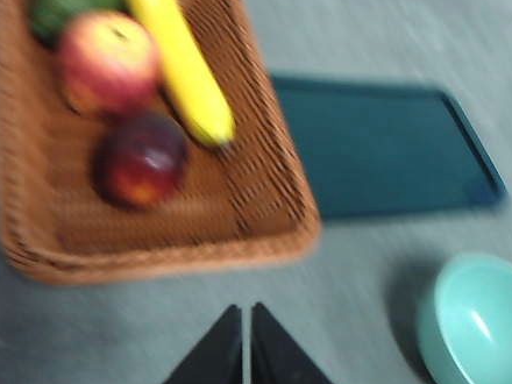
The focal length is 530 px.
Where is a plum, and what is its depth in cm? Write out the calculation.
Location: (142, 161)
Edges: (107, 195), (176, 126)
Apparent span = √((176 − 107)² + (195 − 126)²) = 98 px
Real span ≈ 6.4 cm
Distance = focal length × real span ÷ apparent span = 530 × 6.4 ÷ 98 = 34.6 cm
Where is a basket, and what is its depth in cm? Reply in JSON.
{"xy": [23, 251], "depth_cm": 27.2}
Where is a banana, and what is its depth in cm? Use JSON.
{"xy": [170, 35], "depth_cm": 40.8}
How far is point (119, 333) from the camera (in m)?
0.330
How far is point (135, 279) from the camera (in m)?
0.352
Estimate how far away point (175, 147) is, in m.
0.336
